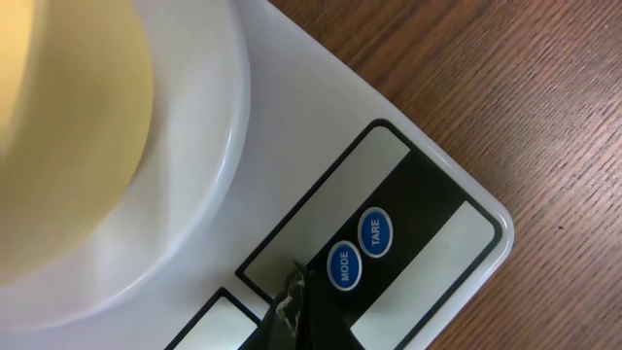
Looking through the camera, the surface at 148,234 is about 9 cm away.
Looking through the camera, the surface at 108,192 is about 9 cm away.
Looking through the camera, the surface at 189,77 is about 9 cm away.
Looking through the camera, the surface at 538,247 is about 11 cm away.
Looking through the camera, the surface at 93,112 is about 9 cm away.
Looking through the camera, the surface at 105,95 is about 9 cm away.
